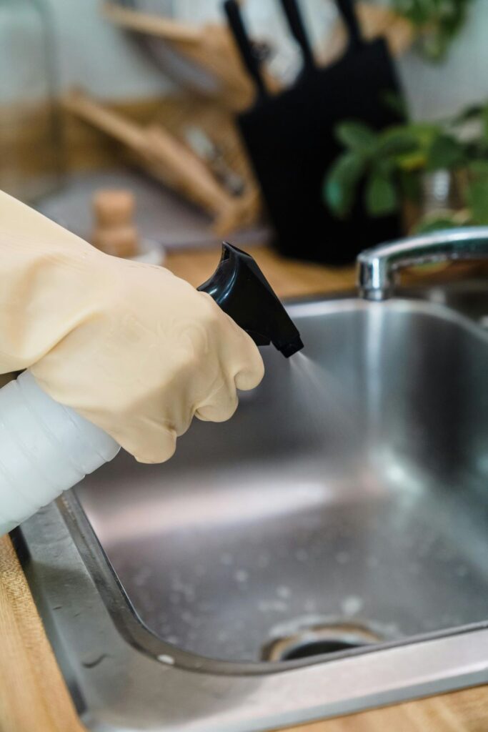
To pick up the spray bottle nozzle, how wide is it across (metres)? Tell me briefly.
0.03 m or so.
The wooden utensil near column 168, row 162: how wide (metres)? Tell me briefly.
0.05 m or so.
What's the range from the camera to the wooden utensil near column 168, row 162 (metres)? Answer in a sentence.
The camera is 1.57 m from the wooden utensil near column 168, row 162.
